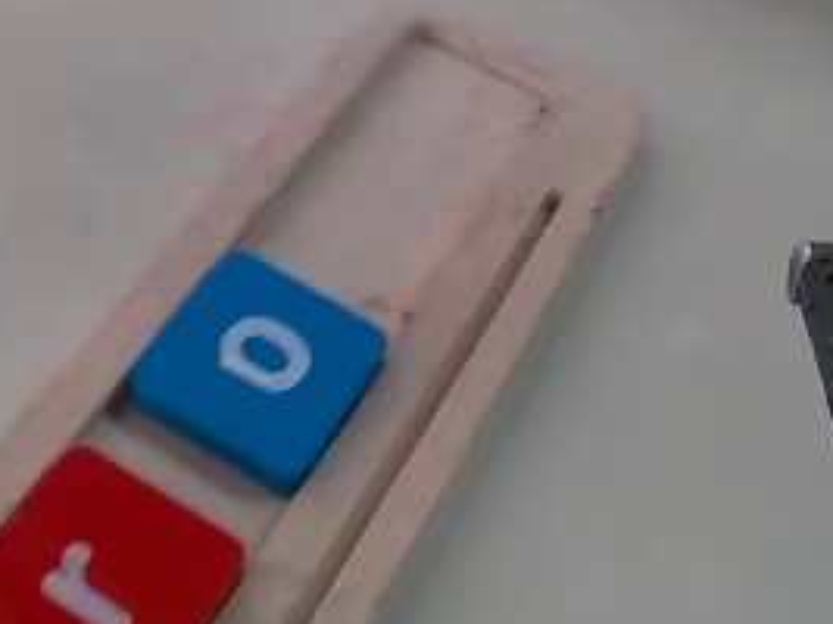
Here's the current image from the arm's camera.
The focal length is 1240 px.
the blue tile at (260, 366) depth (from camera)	8 inches
